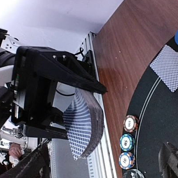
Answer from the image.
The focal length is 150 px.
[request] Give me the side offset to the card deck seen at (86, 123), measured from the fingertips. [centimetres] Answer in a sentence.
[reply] To line the gripper up with the card deck seen at (86, 123), it needs to move 1.6 centimetres to the left.
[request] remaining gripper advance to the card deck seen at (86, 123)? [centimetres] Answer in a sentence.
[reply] The along-axis distance from the fingertips to the card deck seen at (86, 123) works out to 3.4 centimetres.
